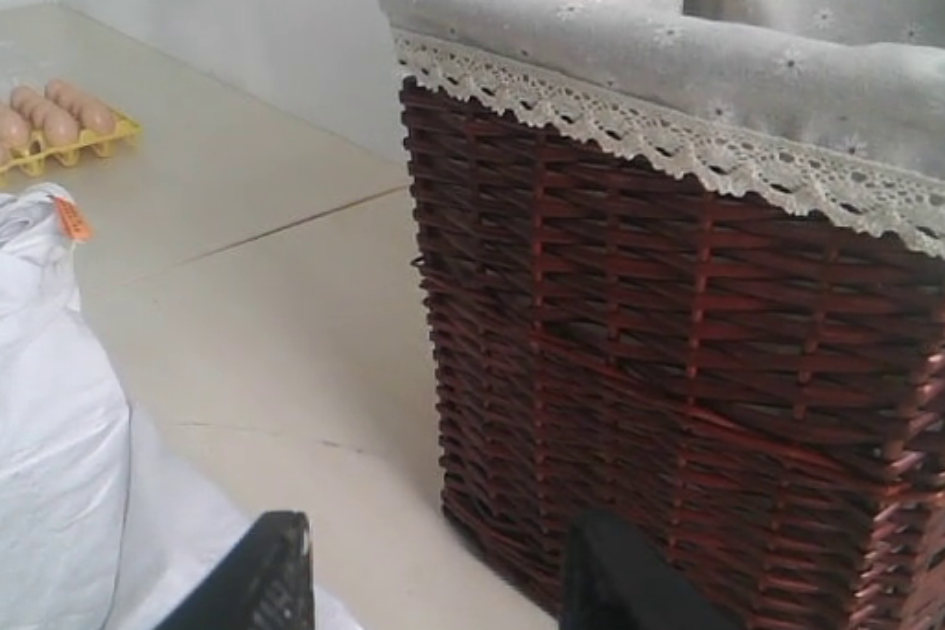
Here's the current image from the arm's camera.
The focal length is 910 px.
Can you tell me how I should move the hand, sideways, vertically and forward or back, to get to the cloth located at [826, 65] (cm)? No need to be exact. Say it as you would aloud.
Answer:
Twelve centimetres right; five centimetres up; nineteen centimetres forward
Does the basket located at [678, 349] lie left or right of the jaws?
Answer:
Right
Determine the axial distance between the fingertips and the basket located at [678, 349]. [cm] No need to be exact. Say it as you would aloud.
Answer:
Twenty-five centimetres
